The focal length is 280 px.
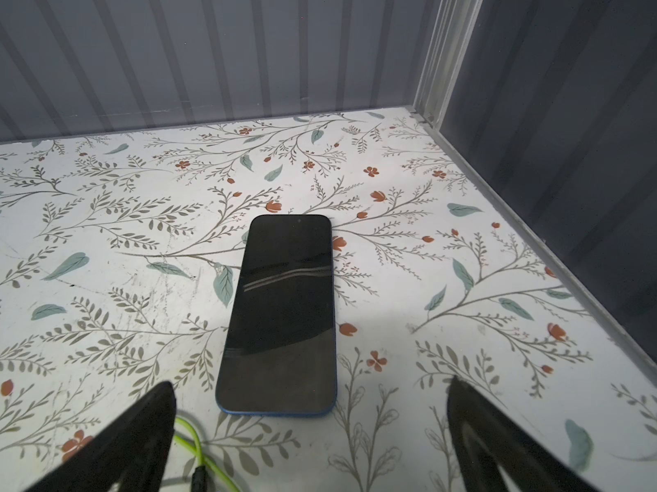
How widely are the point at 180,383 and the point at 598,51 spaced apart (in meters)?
0.388

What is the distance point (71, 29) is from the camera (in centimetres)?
29.5

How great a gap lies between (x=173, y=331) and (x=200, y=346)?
23 millimetres

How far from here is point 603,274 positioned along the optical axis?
0.809 ft

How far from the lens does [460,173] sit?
1.026ft

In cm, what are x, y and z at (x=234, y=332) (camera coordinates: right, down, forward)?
(-6.4, 5.5, 18.5)

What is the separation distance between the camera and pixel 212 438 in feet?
0.491

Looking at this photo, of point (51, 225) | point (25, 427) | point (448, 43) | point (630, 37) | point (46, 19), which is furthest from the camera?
point (448, 43)

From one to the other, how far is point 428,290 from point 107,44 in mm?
435

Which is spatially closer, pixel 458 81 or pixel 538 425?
pixel 538 425

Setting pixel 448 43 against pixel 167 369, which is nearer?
pixel 167 369

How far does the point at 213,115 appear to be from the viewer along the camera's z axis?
1.288ft

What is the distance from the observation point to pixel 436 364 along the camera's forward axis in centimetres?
18.2

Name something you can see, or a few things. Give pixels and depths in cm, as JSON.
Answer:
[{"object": "stiff plug", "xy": [198, 475], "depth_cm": 13.5}]

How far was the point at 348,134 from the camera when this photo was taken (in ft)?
1.166

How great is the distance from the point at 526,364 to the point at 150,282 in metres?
0.270

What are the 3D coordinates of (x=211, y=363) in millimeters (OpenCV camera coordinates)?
(-76, 70, 175)

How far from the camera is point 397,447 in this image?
153 mm
